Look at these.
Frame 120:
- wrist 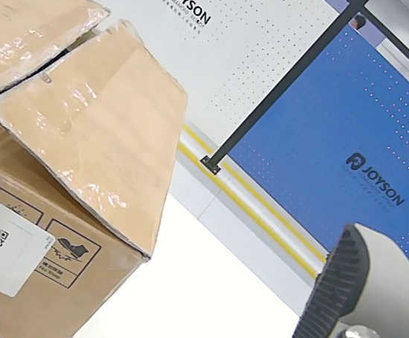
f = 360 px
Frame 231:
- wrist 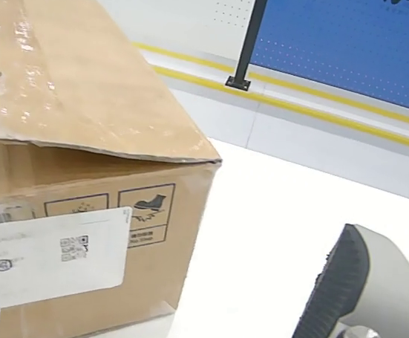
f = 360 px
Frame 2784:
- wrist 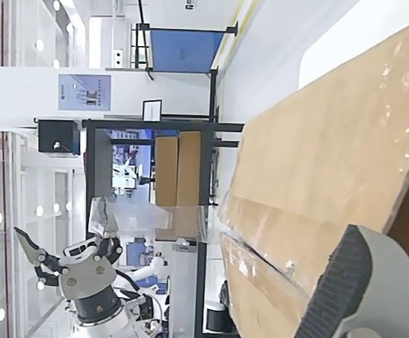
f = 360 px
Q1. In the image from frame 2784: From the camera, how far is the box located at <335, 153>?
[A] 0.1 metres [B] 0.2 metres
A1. B

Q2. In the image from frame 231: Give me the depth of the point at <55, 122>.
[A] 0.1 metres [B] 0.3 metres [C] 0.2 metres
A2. C

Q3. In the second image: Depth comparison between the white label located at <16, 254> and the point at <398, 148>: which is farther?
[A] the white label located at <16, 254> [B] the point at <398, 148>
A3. B

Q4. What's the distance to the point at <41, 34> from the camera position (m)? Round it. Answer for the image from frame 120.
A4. 0.3 metres

